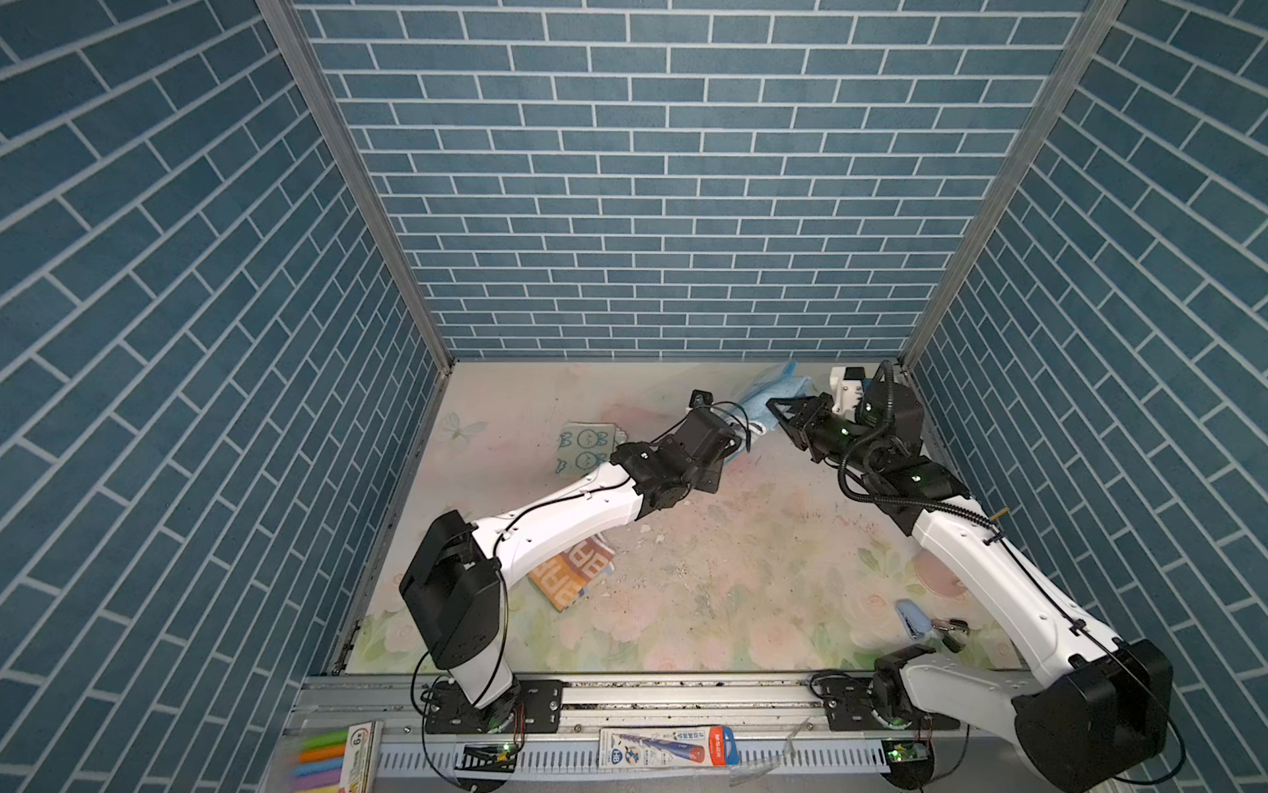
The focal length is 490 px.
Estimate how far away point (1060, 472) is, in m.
0.800
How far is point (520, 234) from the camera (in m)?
1.000
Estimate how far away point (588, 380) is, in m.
1.211
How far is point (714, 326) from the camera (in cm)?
118.9
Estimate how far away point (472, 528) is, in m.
0.463
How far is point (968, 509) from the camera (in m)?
0.526
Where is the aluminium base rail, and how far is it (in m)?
(980, 737), 0.728 m
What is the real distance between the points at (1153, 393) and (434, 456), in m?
1.230
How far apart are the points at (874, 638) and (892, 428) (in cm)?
46.2
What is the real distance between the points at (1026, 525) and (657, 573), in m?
0.673
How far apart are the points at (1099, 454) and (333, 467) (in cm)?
123.3
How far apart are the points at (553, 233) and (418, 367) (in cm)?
47.4
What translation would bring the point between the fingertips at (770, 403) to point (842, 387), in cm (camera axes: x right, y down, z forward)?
9.4, -2.3, -5.1
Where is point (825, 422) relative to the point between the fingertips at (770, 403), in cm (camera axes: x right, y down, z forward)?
5.5, 2.7, -9.5
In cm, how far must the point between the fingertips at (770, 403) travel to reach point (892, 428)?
22.4
